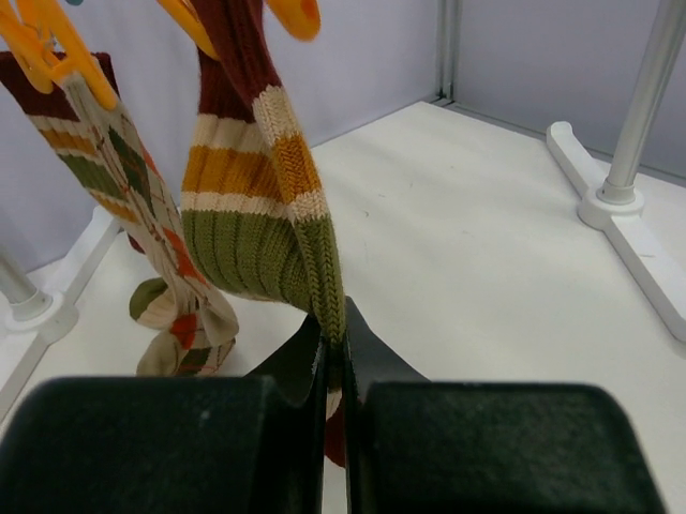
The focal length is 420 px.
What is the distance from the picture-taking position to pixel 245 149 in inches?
4.72

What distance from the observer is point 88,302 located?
1.463 feet

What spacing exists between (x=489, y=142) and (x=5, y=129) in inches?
23.65

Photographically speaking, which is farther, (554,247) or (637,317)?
(554,247)

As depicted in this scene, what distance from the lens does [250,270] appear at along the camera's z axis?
0.124 meters

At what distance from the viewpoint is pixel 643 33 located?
0.530 meters

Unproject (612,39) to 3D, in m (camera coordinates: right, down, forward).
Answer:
(0.361, -0.296, 0.559)

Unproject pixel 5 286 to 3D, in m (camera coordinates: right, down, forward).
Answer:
(-0.306, 0.025, 0.377)

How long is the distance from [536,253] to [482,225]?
0.222 feet

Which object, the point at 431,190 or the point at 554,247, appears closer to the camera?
the point at 554,247

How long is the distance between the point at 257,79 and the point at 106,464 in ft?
0.295

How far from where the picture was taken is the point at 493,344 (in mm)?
349

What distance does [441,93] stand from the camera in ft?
2.660

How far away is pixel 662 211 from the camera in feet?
1.482

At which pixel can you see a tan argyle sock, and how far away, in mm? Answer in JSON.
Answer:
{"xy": [117, 182], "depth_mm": 227}

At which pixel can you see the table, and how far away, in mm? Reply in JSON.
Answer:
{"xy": [515, 257], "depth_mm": 424}

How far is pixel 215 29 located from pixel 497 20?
28.29 inches

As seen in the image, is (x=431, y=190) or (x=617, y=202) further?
(x=431, y=190)

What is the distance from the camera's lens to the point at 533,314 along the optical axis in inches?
14.46
